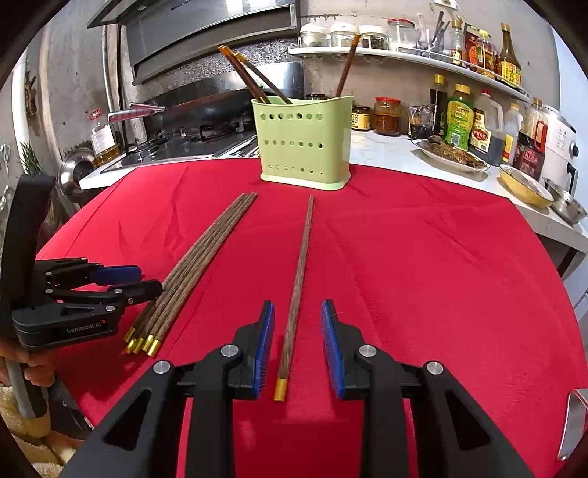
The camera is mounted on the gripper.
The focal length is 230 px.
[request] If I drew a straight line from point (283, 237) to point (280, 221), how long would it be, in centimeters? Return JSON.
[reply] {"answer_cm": 3.1}
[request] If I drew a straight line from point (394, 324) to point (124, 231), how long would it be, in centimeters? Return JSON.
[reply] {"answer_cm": 37.8}
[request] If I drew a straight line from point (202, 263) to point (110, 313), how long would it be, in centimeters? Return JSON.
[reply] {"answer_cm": 11.3}
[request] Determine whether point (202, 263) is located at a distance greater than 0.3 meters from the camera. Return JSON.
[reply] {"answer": false}
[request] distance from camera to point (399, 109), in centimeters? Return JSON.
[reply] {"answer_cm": 56.4}
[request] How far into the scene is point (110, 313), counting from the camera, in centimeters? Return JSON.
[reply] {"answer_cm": 10.4}
